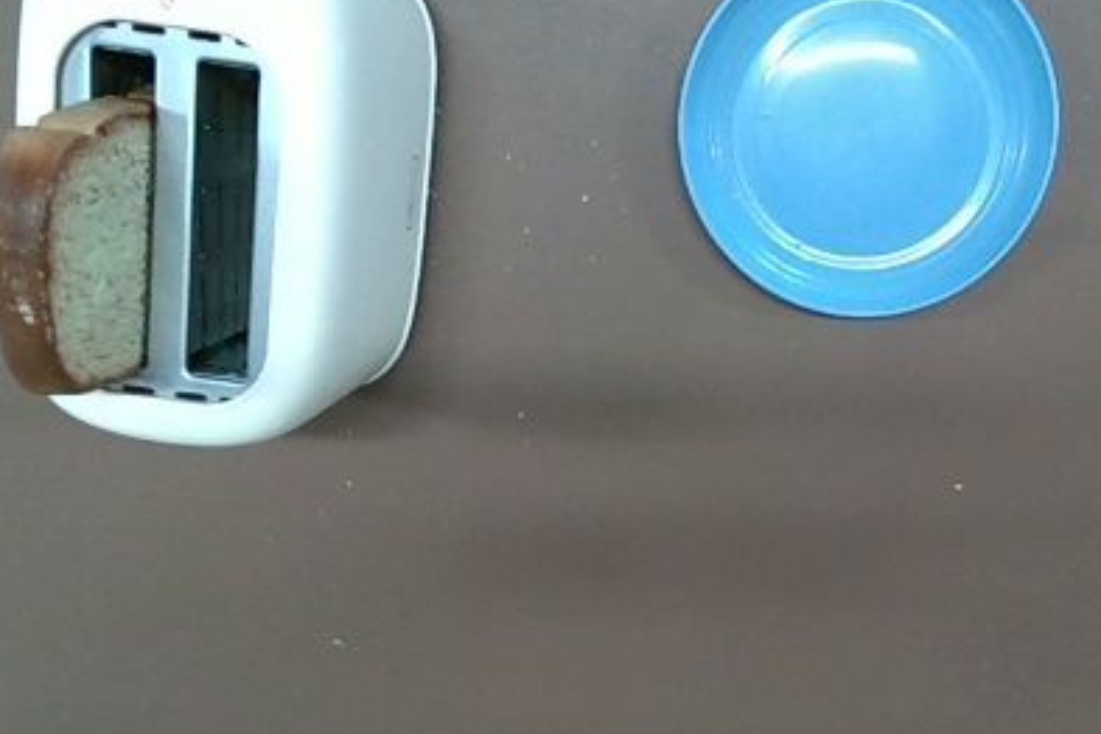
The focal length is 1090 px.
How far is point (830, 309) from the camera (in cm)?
58.7
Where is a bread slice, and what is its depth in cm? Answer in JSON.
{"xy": [74, 177], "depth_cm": 37.7}
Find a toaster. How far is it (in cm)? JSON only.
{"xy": [281, 40], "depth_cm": 42.2}
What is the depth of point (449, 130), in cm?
58.7
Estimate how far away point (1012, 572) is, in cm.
64.6
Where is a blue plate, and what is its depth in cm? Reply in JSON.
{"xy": [872, 116], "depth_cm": 58.0}
